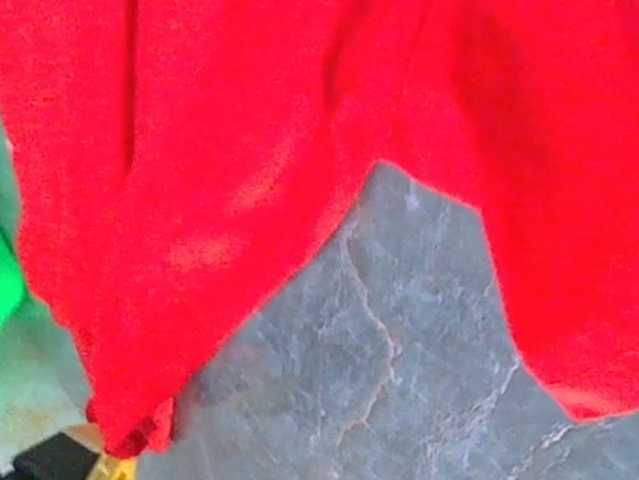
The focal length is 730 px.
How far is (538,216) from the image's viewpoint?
6.79 inches

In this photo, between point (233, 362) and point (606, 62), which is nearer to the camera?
point (606, 62)

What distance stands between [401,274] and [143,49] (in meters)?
0.143

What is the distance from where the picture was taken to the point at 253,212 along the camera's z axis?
0.296 meters

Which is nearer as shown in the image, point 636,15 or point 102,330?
point 636,15

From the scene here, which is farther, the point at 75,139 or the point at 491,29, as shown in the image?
the point at 75,139

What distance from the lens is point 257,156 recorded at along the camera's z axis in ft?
0.916

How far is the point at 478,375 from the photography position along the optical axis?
0.250m

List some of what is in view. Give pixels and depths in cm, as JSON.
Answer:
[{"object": "red hem", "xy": [377, 171], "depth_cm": 24.9}]

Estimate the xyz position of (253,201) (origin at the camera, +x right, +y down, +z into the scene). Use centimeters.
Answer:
(-2.5, -1.4, 29.2)

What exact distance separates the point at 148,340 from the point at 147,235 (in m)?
0.071

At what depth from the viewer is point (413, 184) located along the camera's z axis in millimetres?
239

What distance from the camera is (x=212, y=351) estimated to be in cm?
40.0

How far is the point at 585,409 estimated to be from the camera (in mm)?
158

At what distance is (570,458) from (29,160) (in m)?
0.363

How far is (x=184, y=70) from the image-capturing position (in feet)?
0.947

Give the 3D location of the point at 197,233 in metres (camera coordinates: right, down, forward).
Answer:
(-0.053, -0.002, 0.331)

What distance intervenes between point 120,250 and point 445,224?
220mm
